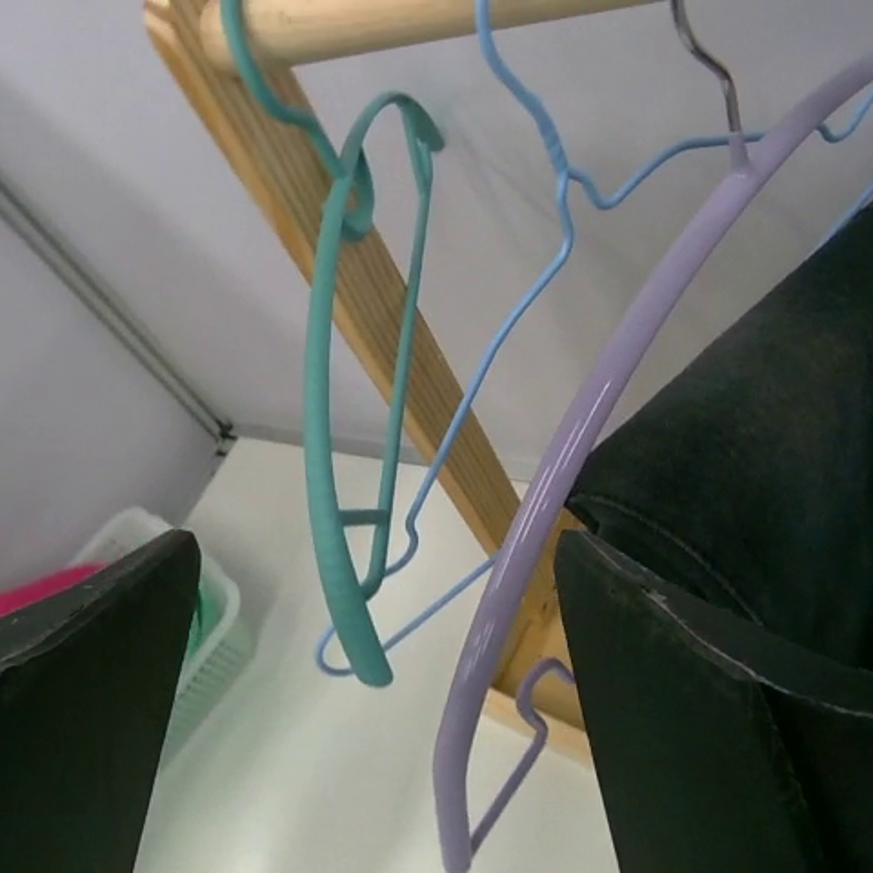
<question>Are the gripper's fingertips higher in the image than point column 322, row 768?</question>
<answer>Yes.</answer>
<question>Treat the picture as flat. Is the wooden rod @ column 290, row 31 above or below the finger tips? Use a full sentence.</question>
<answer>The wooden rod @ column 290, row 31 appears above the finger tips in the picture.</answer>
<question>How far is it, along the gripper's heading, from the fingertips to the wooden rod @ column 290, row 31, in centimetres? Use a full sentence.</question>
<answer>In the gripper's forward direction, the gap from the tips to the wooden rod @ column 290, row 31 measures 18.7 centimetres.</answer>
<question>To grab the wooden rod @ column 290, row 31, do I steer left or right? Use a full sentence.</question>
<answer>With respect to the fingers, the wooden rod @ column 290, row 31 is located on the left.</answer>
